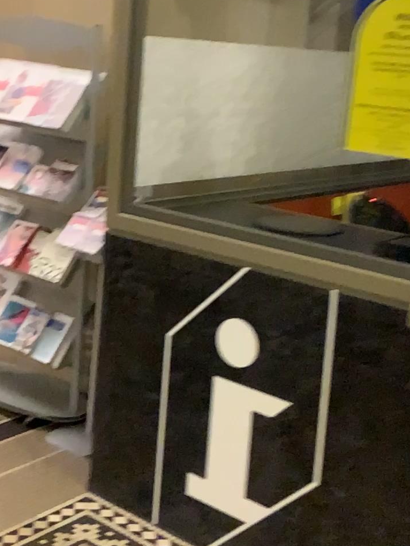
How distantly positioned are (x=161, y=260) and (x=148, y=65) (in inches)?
25.4

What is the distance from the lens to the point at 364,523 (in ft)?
8.40

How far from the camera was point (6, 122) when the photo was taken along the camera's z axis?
3.64 m

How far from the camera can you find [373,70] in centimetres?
234

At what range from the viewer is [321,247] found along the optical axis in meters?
2.61

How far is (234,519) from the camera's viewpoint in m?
2.83

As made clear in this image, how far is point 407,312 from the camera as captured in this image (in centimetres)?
223

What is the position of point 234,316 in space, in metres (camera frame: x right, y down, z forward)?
(0.09, 0.13, 2.73)

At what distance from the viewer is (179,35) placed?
3758 mm

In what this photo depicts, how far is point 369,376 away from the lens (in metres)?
2.48

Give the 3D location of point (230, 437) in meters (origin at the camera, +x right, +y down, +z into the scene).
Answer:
(0.08, 0.49, 2.80)

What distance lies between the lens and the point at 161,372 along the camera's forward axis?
2.92 metres

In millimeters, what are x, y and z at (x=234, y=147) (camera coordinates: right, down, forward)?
(115, -476, 3478)
